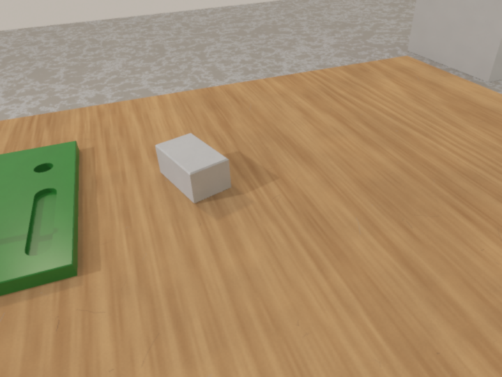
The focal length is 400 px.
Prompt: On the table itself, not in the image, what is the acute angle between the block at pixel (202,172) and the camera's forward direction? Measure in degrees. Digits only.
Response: 35

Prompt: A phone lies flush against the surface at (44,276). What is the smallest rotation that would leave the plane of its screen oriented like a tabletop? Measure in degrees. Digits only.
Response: 90

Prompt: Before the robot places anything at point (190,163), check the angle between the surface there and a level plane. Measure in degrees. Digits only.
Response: 0

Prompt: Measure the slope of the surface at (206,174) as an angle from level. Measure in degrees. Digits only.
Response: 90

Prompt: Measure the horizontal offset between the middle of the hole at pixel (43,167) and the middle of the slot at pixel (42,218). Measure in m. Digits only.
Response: 0.06

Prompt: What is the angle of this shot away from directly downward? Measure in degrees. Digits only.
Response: 56

